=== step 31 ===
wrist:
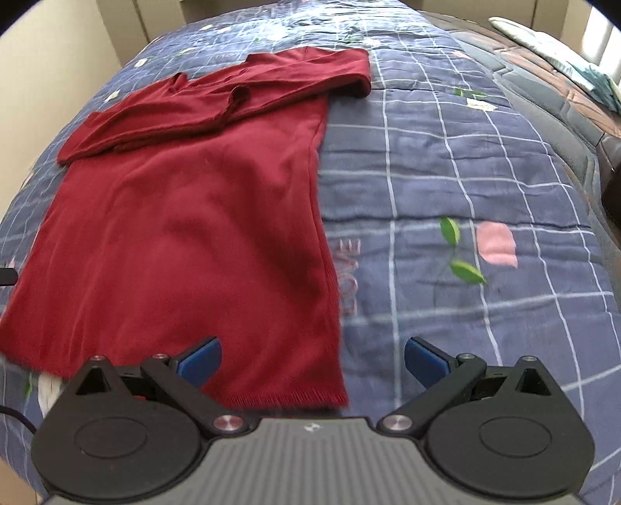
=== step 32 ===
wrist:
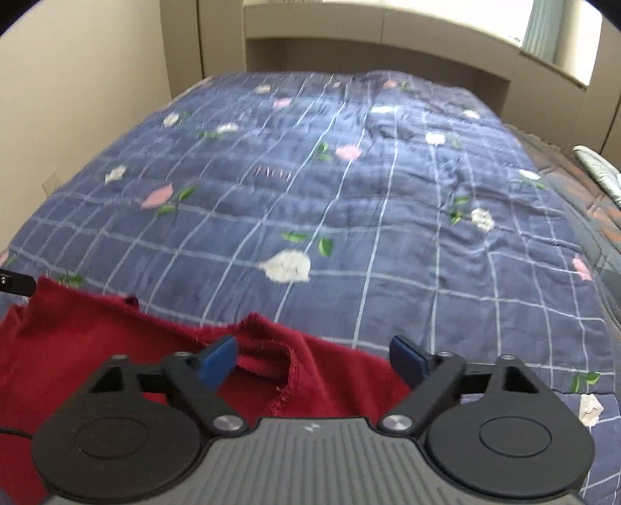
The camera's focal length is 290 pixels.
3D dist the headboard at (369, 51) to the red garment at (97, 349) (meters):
1.804
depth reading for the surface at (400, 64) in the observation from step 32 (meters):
1.327
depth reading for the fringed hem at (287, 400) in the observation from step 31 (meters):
0.143
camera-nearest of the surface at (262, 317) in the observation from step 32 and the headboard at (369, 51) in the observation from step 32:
surface at (262, 317) in the observation from step 32
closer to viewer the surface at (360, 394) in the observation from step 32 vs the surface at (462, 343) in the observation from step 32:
surface at (360, 394) in the observation from step 32
